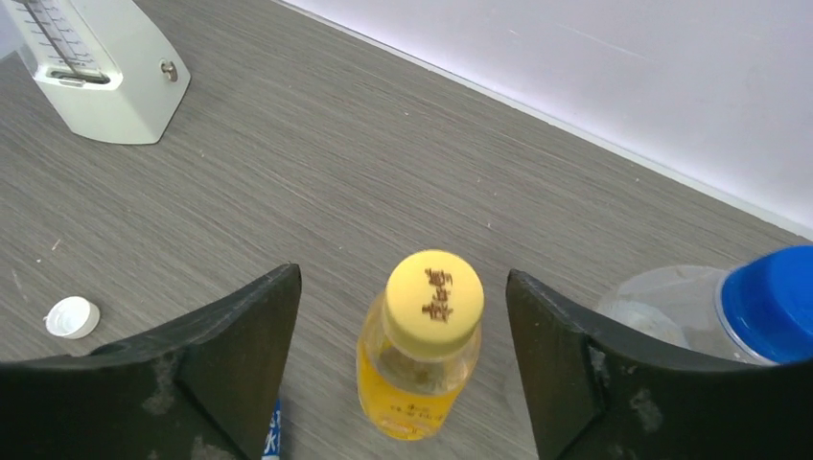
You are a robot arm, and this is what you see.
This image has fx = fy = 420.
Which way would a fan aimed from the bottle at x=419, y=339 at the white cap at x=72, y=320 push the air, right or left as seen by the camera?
left
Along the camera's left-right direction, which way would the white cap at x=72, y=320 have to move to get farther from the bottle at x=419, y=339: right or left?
left
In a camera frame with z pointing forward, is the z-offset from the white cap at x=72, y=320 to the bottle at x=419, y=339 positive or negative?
negative
